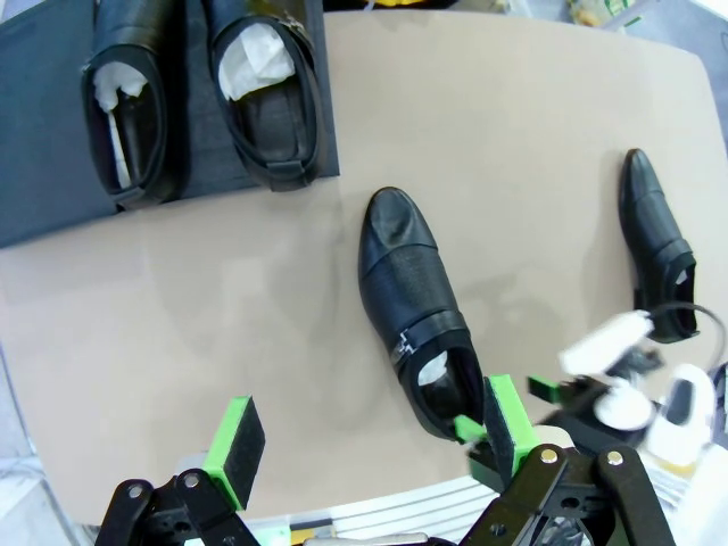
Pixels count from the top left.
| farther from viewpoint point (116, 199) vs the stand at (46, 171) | The stand at (46, 171). |
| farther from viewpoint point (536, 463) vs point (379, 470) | Point (379, 470). |
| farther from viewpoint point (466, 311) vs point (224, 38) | Point (466, 311). |
